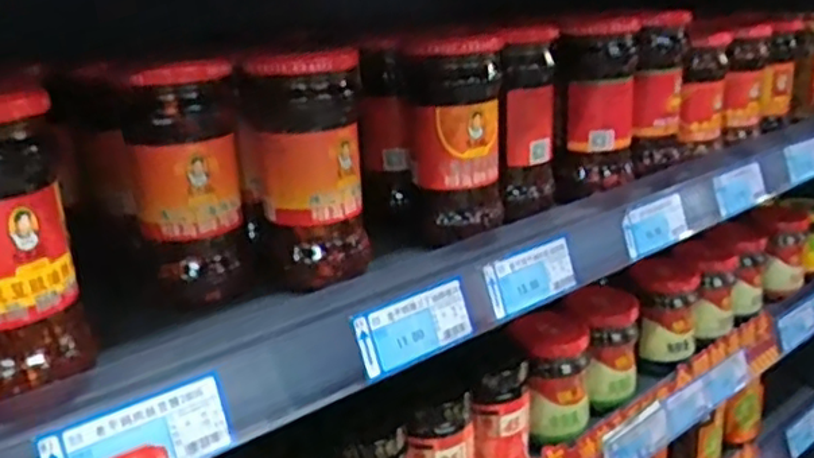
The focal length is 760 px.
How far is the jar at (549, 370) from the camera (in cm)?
62.5
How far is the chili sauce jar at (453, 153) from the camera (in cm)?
50.1
